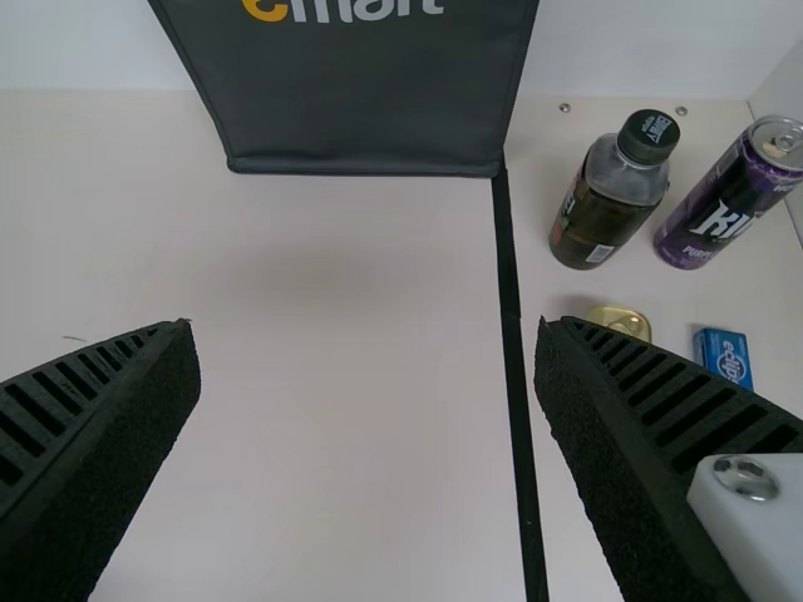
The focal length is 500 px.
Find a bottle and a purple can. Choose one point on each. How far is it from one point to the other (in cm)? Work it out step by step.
Bottle: at (620, 184), depth ≈ 38.5 cm
Purple can: at (759, 169), depth ≈ 36.6 cm
Gap across the image ≈ 9.7 cm
Depth gap = 38.5 - 36.6 = 1.9 cm
Total distance = √(gap across the image² + depth gap²) = √(9.7² + 1.9²) = 9.9 cm
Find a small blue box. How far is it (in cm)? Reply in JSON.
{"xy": [720, 350], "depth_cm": 43.3}
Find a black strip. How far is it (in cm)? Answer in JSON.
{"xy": [503, 231], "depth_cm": 51.7}
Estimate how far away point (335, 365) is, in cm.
45.4
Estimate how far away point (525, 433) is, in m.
0.430
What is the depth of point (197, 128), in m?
0.571
